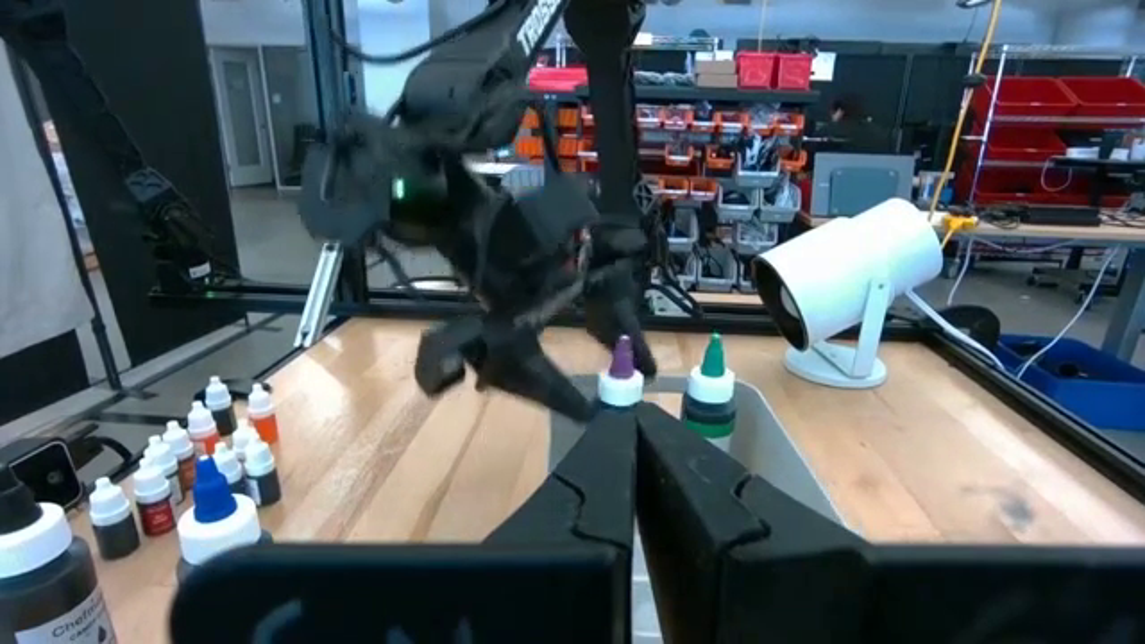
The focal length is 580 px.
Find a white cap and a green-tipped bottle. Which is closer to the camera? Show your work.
White cap: at (237, 525), depth ~ 23.1 cm
Green-tipped bottle: at (709, 396), depth ~ 35.0 cm
Depths: 23.1 < 35.0
Answer: white cap
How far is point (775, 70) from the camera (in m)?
2.100
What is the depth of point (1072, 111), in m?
3.300
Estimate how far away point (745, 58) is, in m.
2.099
